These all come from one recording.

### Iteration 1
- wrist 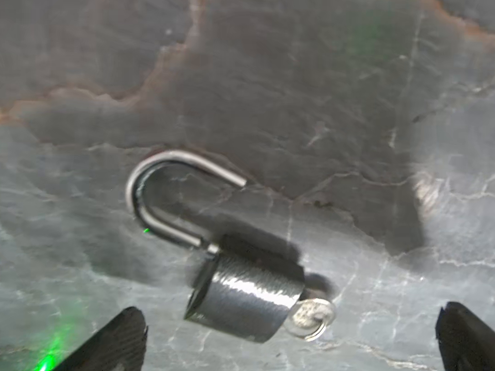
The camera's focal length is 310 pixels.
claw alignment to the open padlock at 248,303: 0.012 m left / 0.007 m up

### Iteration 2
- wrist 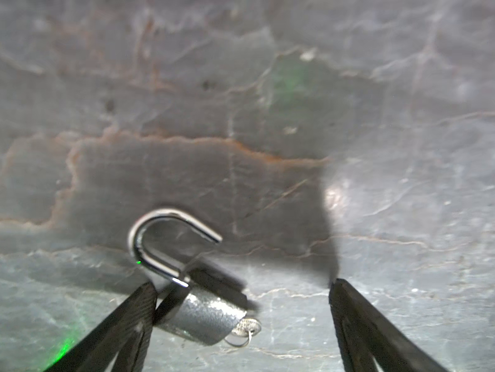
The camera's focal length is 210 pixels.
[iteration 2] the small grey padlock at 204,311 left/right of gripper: Left

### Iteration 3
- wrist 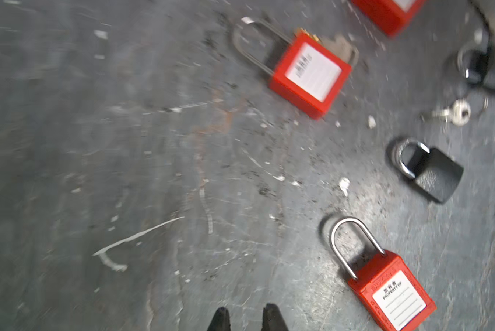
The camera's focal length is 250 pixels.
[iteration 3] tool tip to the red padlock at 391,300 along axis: 0.058 m
